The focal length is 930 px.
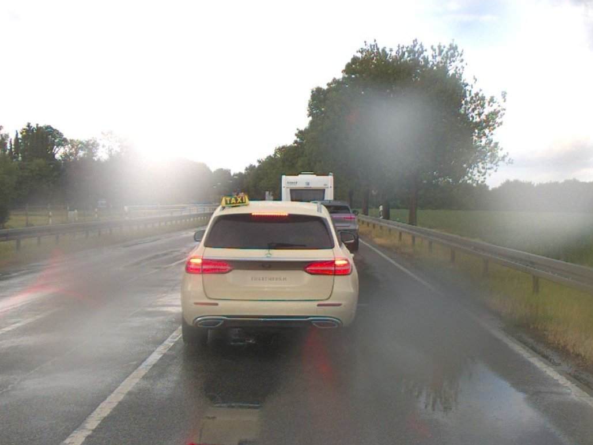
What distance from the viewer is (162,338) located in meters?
10.5

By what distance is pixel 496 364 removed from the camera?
8.75m

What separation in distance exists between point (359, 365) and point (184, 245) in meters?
1.98

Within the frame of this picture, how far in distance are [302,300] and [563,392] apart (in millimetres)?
2597

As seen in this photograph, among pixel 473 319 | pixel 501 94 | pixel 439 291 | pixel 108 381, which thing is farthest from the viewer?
pixel 501 94

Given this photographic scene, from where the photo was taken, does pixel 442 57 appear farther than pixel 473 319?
Yes

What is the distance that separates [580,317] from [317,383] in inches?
174

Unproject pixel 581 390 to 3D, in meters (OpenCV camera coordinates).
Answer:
(2.35, 1.32, 7.61)

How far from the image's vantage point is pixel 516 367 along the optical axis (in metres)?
8.61

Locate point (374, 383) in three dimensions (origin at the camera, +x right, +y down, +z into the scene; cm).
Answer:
(72, 140, 854)

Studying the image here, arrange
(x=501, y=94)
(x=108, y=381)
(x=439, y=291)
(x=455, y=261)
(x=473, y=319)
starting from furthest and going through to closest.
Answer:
(x=501, y=94)
(x=455, y=261)
(x=439, y=291)
(x=473, y=319)
(x=108, y=381)

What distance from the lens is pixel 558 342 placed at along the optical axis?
32.4 ft

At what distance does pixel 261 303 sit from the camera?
349 inches

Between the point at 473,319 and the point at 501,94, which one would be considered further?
the point at 501,94

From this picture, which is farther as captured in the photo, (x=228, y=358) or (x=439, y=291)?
(x=439, y=291)

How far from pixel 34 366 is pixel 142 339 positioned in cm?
188

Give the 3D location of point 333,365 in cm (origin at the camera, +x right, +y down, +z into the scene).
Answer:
(35, 127, 870)

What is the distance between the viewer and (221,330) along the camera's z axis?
348 inches

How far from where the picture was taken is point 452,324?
38.1 feet

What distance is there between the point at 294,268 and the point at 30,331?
13.0 ft

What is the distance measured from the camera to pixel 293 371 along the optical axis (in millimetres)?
8661

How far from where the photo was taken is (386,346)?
31.3 ft

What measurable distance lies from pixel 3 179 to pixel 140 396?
5398 cm
